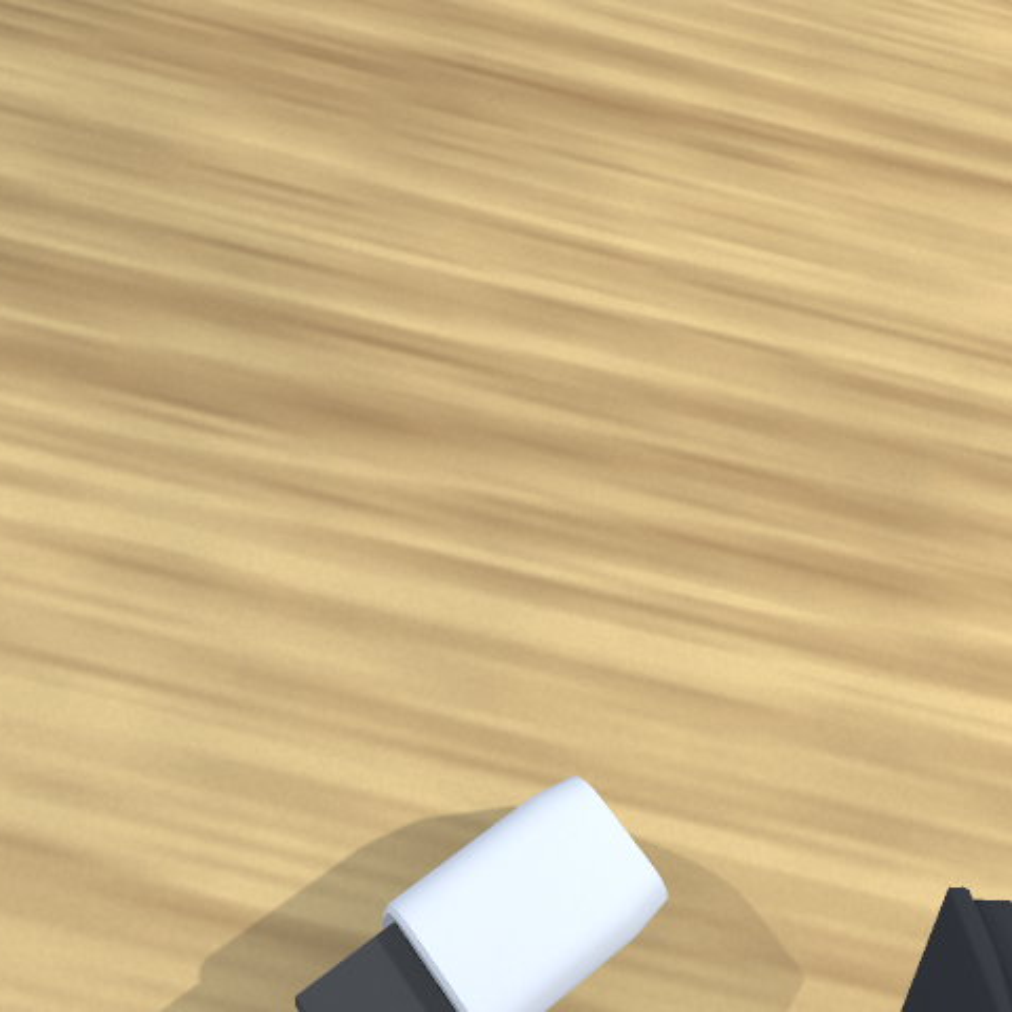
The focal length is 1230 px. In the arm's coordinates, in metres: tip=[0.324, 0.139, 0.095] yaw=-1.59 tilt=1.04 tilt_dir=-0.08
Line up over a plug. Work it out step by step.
Plug: pixel (504, 916)
Where the gripper would land if lowered straight down: (381, 995)
Gap right in the picture ≈ 0.014 m
Gap up in the picture ≈ 0.008 m
Picture right, in the arm's axes = (cos(yaw), sin(yaw)) = (cos(-1.59), sin(-1.59)) = (-0.019, -1.000)
Picture up, in the arm's axes = (-sin(yaw), cos(yaw)) = (1.000, -0.019)
Move = gap right × picture right + gap up × picture up = 0.014 × (-0.019, -1.000) + 0.008 × (1.000, -0.019) = (0.008, -0.014) m
New position = tip + move = (0.324, 0.139) + (0.008, -0.014) = (0.332, 0.125) m
Distance to move = √(0.008² + (-0.014)²) = 0.016 m
Lined up before the move (within 0.02 m)? 0.016 < 0.02, so yes
